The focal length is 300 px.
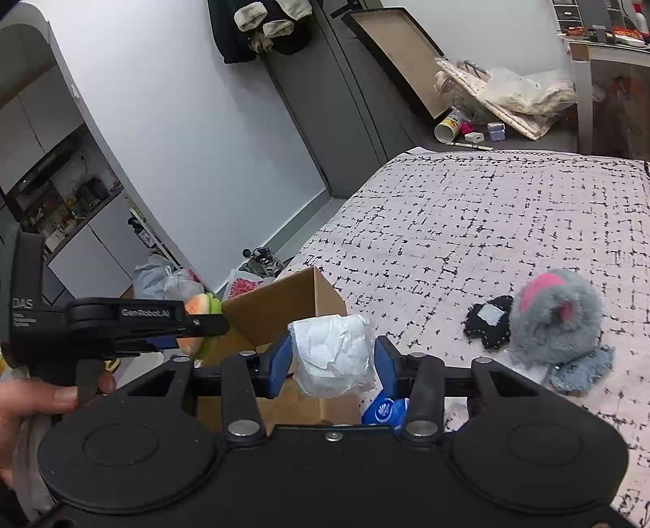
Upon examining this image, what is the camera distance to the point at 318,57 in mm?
1147

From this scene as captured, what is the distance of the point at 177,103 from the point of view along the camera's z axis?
1.091m

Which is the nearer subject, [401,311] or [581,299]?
[581,299]

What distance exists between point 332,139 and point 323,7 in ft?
2.337

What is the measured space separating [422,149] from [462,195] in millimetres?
287

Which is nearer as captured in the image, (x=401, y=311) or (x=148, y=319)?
(x=148, y=319)

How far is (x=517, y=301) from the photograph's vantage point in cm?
23.8

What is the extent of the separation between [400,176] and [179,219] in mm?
1039

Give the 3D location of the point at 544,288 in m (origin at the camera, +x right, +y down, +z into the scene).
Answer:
(0.169, 0.017, 0.201)

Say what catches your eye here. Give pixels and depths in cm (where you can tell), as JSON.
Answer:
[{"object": "white crumpled tissue pack", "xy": [333, 349], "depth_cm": 13.3}, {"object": "box", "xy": [293, 301], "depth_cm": 38.3}, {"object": "burger", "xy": [199, 305]}]

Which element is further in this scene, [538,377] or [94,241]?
[94,241]

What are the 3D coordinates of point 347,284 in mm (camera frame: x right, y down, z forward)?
(21, 25, 457)

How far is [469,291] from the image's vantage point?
0.339 metres

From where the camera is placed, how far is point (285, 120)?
1.512 m

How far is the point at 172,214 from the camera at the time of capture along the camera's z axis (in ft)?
3.964

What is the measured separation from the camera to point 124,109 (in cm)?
93.0

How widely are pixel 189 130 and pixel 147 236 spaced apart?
0.608 meters

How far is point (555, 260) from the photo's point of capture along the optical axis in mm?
303
